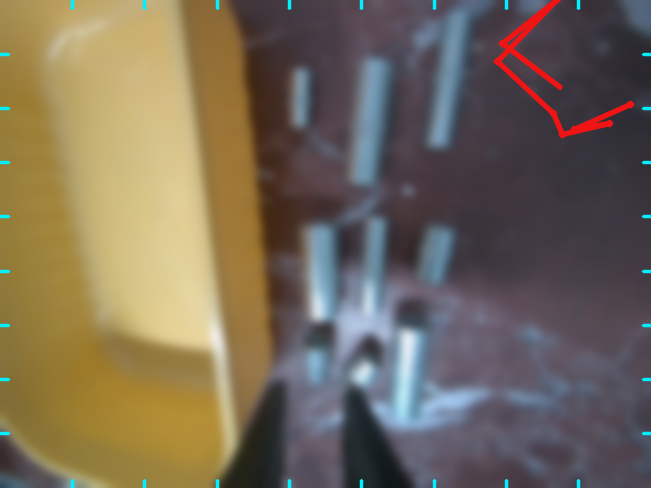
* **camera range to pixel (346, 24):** 5.0 inches
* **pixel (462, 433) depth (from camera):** 6.2 inches
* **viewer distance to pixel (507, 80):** 4.7 inches
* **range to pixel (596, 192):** 4.7 inches
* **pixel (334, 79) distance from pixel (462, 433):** 7.4 inches
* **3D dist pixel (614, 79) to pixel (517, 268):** 3.0 inches
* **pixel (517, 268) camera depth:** 5.2 inches
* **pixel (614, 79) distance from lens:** 4.4 inches
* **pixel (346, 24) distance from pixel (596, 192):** 5.0 inches
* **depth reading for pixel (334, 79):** 5.2 inches
